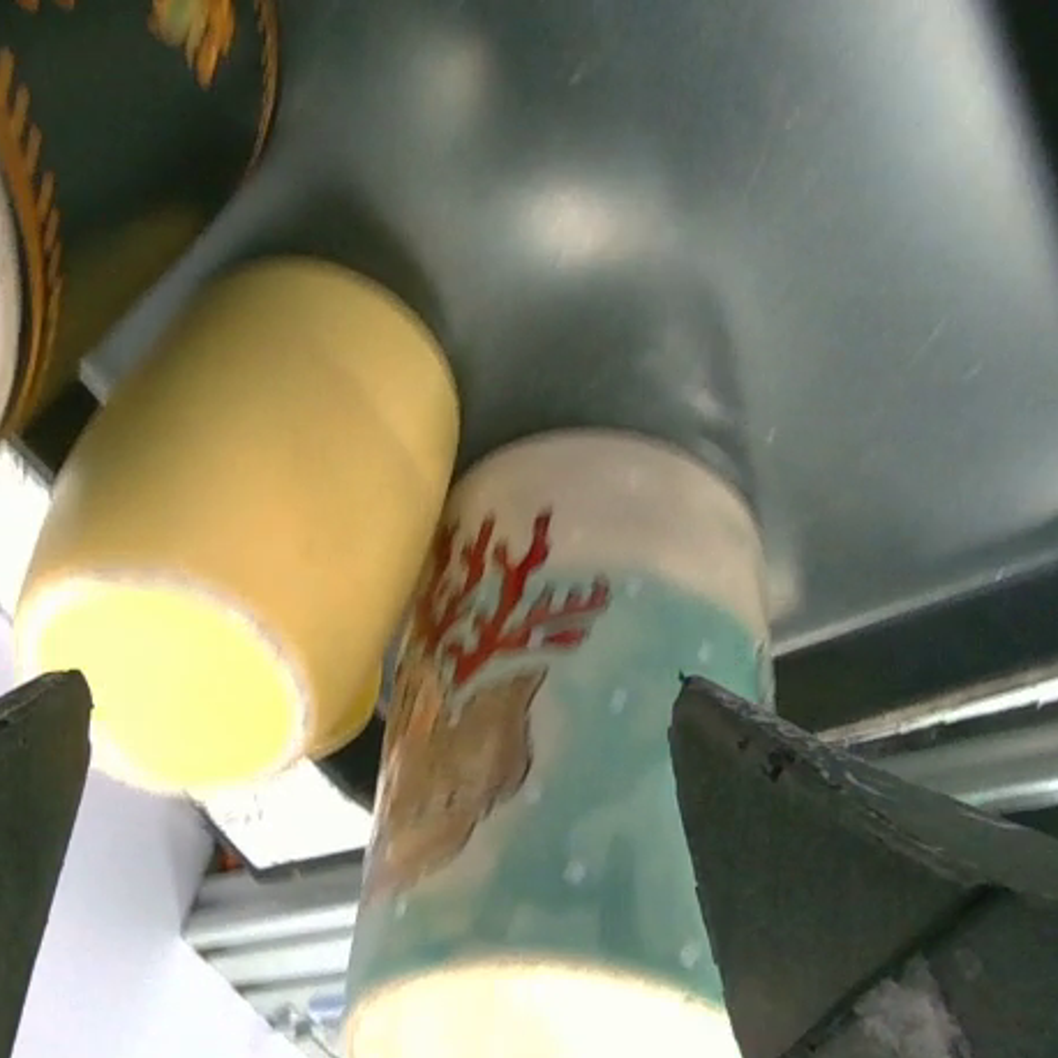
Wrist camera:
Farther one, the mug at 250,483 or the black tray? the black tray
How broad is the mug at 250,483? 0.071m
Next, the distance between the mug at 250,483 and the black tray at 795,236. 0.127m
